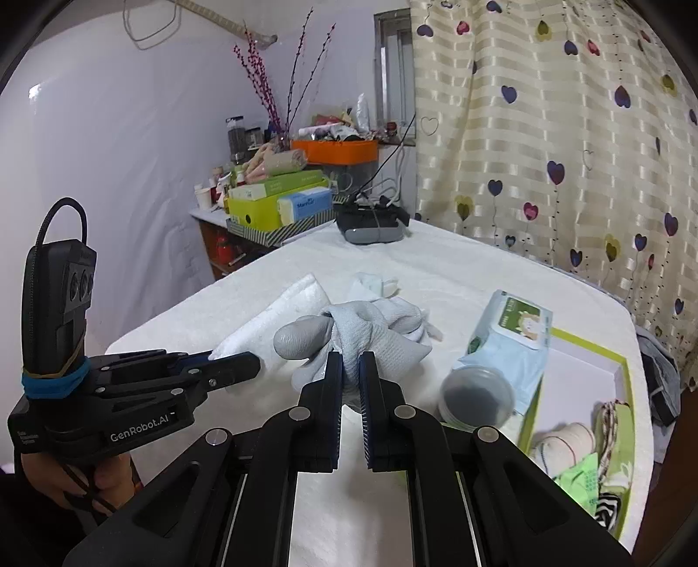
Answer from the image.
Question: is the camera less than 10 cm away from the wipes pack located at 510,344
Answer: Nope

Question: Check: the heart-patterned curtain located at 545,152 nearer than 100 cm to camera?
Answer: Yep

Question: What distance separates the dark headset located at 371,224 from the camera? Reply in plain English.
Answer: The distance from the camera to the dark headset located at 371,224 is 54.9 cm.

